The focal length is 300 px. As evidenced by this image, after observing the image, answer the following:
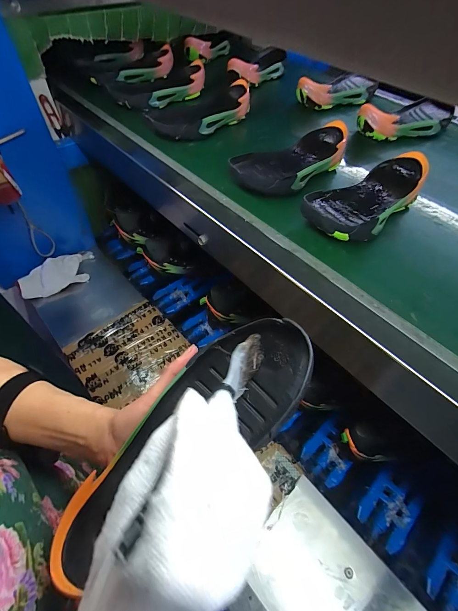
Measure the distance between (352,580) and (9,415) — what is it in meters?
0.58

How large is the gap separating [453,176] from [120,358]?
0.82 meters

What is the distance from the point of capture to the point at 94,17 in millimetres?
609

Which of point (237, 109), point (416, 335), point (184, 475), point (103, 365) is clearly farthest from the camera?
point (103, 365)

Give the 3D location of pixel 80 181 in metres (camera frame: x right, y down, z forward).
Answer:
(-0.424, -0.352, 0.844)

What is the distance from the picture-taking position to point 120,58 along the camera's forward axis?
30.43 inches

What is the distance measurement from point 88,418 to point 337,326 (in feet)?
1.98

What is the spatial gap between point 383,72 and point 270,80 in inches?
16.51

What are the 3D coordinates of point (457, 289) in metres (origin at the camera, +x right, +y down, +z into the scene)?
(0.294, -0.021, 0.381)

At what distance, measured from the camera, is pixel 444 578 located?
0.53m

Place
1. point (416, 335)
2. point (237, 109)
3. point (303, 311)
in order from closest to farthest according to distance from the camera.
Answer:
point (416, 335) < point (237, 109) < point (303, 311)

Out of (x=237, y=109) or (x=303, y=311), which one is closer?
(x=237, y=109)

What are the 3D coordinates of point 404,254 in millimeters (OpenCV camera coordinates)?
(247, -72, 416)

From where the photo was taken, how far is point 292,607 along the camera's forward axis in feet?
1.52

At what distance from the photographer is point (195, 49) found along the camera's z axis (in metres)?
0.82

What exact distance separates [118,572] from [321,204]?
450mm

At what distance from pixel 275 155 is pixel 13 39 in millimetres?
546

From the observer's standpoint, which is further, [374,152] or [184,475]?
[374,152]

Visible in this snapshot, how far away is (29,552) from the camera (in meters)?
0.21

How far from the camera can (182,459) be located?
166 millimetres

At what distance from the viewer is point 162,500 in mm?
150

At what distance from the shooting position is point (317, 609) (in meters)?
0.47

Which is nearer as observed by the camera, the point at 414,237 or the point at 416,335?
the point at 416,335
